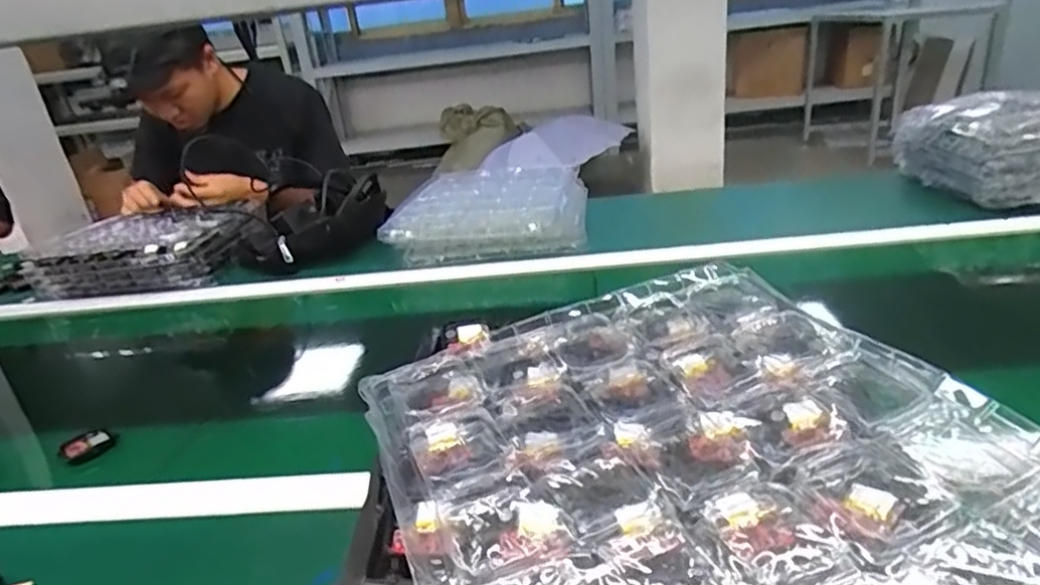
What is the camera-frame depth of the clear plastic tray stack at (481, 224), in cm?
107.0
